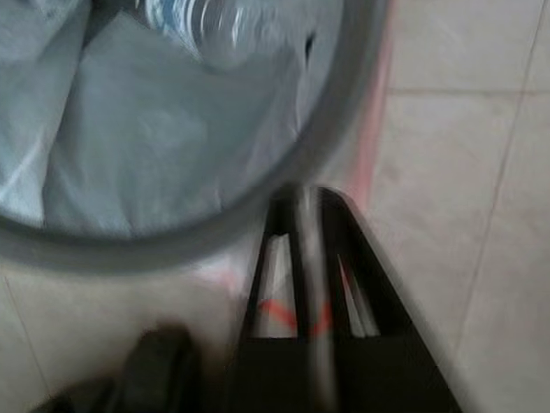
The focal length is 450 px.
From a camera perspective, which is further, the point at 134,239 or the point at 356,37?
the point at 134,239

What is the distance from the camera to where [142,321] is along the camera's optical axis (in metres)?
0.614

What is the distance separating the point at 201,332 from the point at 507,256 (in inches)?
15.88

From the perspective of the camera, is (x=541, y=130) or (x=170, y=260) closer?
(x=170, y=260)

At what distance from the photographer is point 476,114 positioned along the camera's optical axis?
1.497ft

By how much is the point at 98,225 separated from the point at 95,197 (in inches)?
0.57

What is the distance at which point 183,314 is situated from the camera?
0.605m

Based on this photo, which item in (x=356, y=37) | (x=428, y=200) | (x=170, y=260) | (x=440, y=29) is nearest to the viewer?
(x=356, y=37)

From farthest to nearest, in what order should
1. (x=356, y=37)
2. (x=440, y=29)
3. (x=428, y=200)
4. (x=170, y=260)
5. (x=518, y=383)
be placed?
(x=518, y=383)
(x=428, y=200)
(x=440, y=29)
(x=170, y=260)
(x=356, y=37)

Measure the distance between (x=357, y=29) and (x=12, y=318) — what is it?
0.647m

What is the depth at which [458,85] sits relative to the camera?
44.5cm

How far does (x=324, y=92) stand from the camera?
0.623 feet

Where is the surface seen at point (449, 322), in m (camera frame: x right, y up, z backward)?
(0.224, -0.150, -0.583)

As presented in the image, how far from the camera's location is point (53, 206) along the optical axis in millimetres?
228

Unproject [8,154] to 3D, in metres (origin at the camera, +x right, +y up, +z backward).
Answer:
(-0.130, 0.025, -0.217)

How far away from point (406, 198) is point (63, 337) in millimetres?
512

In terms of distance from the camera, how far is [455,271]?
1.794ft

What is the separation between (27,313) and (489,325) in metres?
0.628

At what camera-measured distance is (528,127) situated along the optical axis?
18.09 inches

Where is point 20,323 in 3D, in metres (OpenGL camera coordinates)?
(-0.366, -0.166, -0.631)

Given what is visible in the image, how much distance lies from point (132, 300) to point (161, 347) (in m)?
0.084

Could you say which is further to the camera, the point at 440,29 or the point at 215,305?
the point at 215,305

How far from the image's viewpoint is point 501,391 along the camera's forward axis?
633mm
